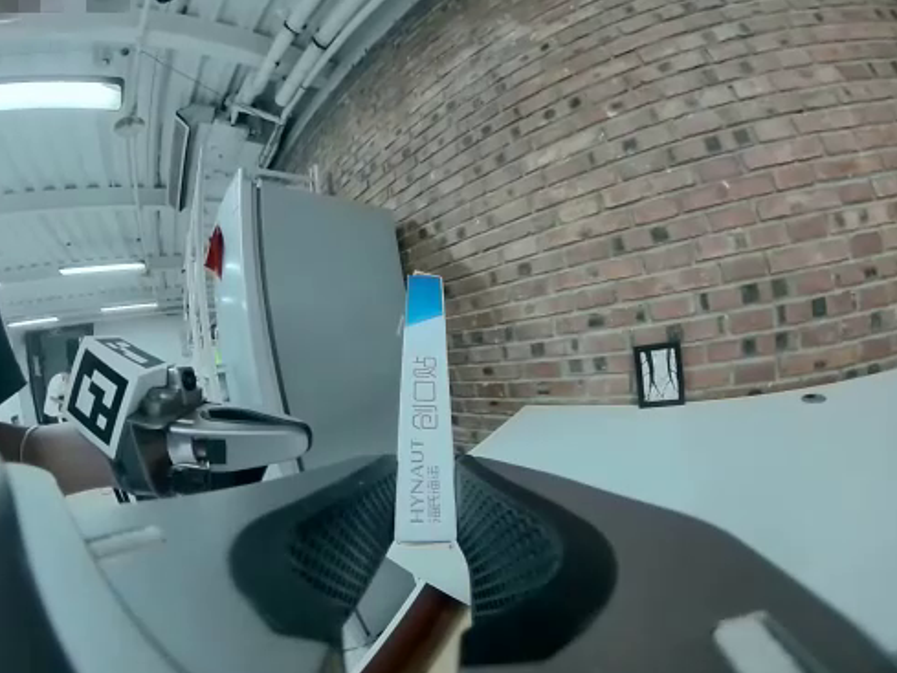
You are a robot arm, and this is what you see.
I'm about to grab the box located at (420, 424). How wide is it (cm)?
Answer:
2.1 cm
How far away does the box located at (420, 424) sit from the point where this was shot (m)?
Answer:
0.113 m
